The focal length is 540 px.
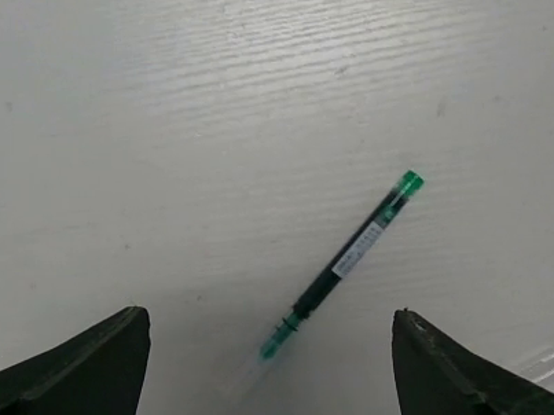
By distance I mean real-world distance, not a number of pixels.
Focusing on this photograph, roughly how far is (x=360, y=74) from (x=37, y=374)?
19.6 cm

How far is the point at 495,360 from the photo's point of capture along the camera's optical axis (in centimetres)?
26.1

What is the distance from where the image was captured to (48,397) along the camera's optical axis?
0.285ft

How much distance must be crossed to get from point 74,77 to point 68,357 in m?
0.180

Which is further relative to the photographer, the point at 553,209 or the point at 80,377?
the point at 553,209

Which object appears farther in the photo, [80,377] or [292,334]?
[292,334]

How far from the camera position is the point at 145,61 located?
0.250m

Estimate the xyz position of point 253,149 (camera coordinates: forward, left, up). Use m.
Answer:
(0.253, 0.011, 0.026)

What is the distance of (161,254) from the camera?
0.258 meters

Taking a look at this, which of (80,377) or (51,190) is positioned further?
(51,190)

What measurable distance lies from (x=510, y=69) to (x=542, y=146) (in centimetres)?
3.8

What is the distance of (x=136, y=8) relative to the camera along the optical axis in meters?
0.248

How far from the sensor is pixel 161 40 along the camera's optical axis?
24.9 centimetres

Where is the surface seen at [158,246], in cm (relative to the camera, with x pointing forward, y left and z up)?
(25.7, 5.6, -1.9)

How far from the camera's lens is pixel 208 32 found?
0.248m

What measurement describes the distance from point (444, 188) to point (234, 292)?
0.364 ft

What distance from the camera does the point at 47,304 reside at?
0.855 feet

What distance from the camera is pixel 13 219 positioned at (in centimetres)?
25.7

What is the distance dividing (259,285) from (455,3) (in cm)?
15.5

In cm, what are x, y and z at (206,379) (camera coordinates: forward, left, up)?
(26.3, 3.5, -8.6)

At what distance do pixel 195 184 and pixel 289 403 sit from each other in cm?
11.8
